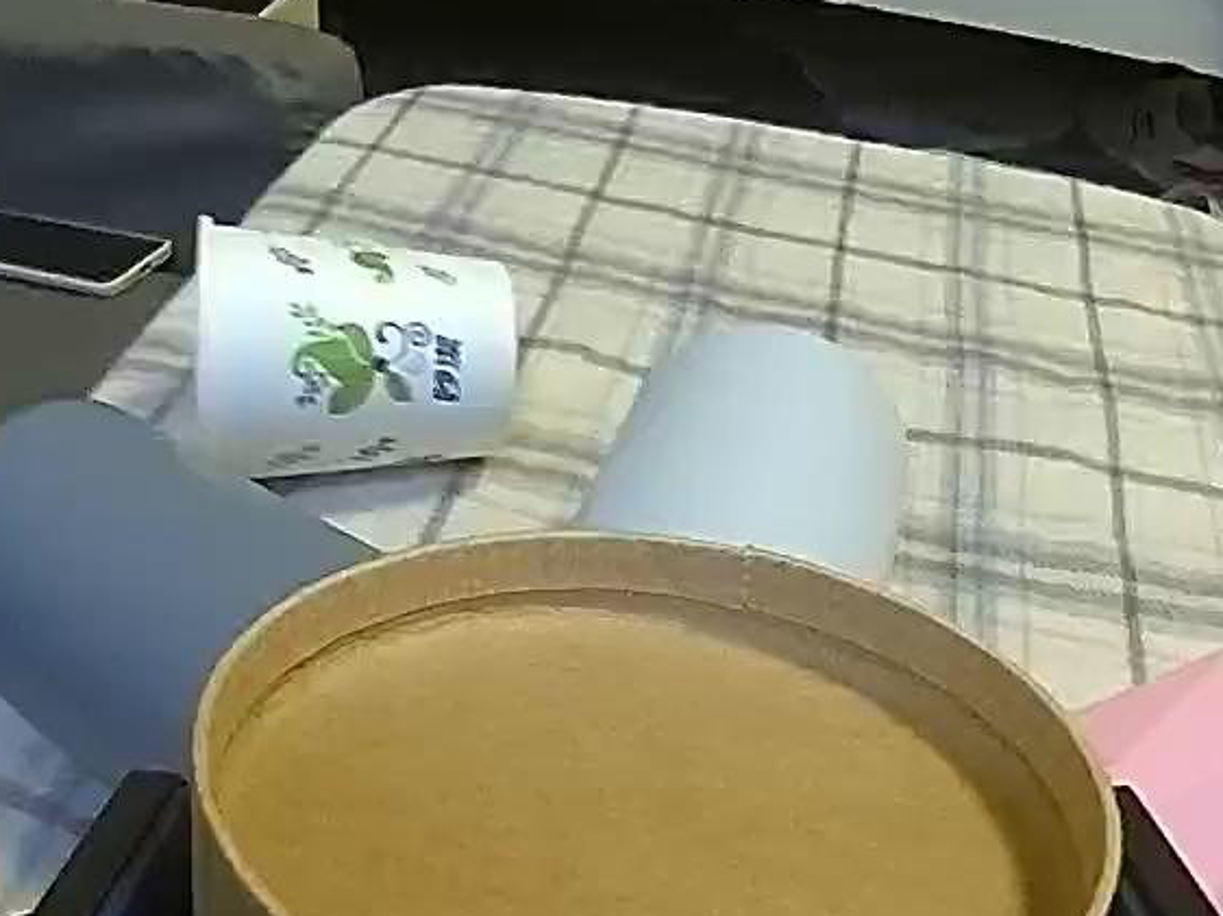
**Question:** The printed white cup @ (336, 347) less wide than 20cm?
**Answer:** yes

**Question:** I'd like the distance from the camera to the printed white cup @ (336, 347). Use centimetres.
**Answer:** 32.2

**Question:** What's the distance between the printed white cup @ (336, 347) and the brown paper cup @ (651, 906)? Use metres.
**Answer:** 0.243

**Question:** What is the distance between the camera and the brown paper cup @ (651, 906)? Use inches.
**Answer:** 3.8

